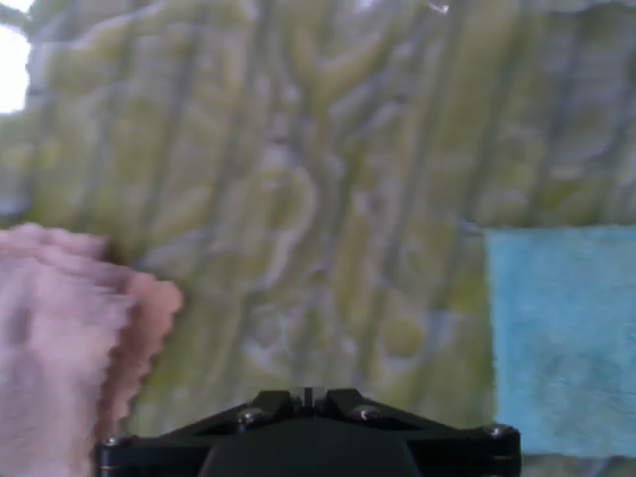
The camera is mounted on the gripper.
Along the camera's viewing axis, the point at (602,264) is 370 mm out.
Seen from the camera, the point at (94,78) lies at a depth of 379 mm.
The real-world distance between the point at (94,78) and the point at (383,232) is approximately 207 mm.
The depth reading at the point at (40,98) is 380 mm.
